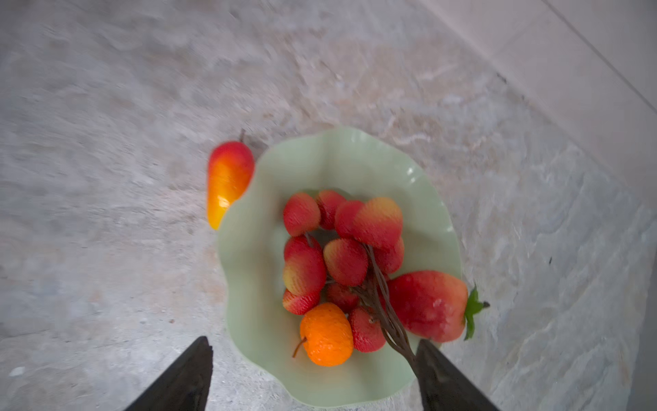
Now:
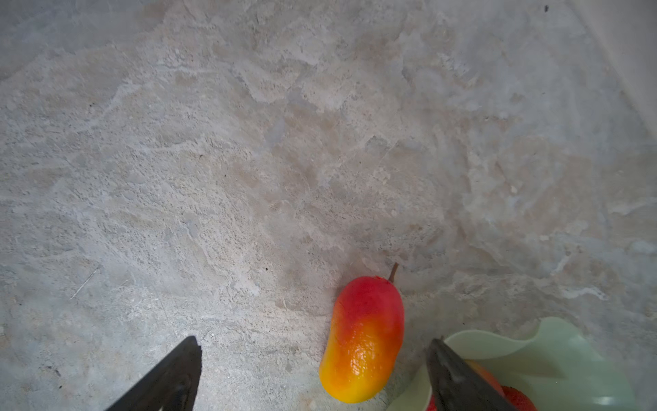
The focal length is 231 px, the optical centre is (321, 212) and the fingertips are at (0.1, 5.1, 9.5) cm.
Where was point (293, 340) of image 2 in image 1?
[189, 211]
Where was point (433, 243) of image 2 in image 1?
[285, 124]
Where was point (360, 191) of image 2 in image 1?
[217, 98]
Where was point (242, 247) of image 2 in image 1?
[132, 152]
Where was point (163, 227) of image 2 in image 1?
[64, 149]
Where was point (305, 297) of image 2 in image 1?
[192, 179]
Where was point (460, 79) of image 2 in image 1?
[276, 9]
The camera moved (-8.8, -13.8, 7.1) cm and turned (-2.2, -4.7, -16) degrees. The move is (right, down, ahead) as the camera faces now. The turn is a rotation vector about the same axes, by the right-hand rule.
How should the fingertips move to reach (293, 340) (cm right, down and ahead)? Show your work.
Match in image 1: (189, 211)
Lens distortion: small
With the camera's turn undone = (189, 211) rotated by (2.2, 4.7, 16) degrees = (219, 170)
Shift in y = 170 - 340 = -170 px
Pixels from centre = 170 - 212 = -42 px
Depth = (focal length * move down - pixels from centre * move ahead) / shift = (231 * (-13.8) - (-42) * 7.1) / (-170) = (-3187.8 - (-298.2)) / (-170) = -2889.6 / (-170) = 17.0 cm
Right of the camera ~ -2.0 cm
Down from the camera ~ 8.8 cm
Offset = (right, down, depth) - fingertips = (-2.0, 8.8, 17.0) - (0.1, 5.1, 9.5) = (-2.1, 3.7, 7.5) cm
Is that point where the fingertips would close? no
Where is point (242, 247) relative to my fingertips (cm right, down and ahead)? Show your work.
Match in image 1: (132, 152)
Lens distortion: small
With the camera's turn undone = (132, 152) rotated by (2.2, 4.7, 16) degrees = (183, 101)
Shift in y = 101 - 247 = -146 px
Pixels from centre = 101 - 212 = -111 px
Depth = (focal length * move down - pixels from centre * move ahead) / shift = (231 * (-13.8) - (-111) * 7.1) / (-146) = (-3187.8 - (-788.1)) / (-146) = -2399.7 / (-146) = 16.4 cm
Right of the camera ~ -5.6 cm
Down from the camera ~ 2.3 cm
Offset = (right, down, depth) - fingertips = (-5.6, 2.3, 16.4) - (0.1, 5.1, 9.5) = (-5.7, -2.8, 6.9) cm
Is that point where the fingertips would close? no
